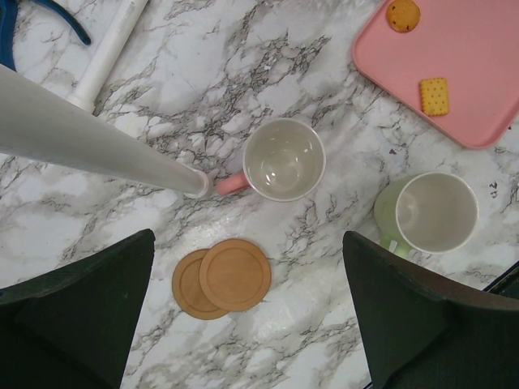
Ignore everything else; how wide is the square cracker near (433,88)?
Roughly 0.035 m

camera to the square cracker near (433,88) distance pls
Roughly 0.400 m

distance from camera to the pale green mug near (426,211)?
Roughly 0.382 m

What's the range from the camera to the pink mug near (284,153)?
Roughly 0.397 m

